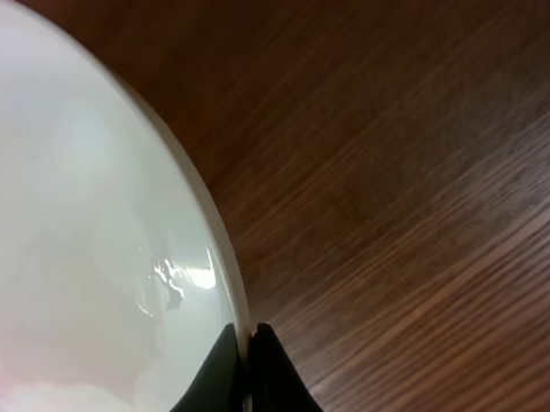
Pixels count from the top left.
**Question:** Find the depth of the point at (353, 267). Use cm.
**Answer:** Around 18.1 cm

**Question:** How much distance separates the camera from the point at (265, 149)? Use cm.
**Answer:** Around 17.2 cm

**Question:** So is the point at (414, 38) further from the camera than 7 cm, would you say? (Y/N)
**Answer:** Y

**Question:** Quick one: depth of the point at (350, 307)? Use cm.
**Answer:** Around 18.5 cm

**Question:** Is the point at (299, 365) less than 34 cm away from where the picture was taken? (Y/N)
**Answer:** Y

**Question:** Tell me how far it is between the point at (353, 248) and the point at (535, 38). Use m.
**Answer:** Around 0.113 m

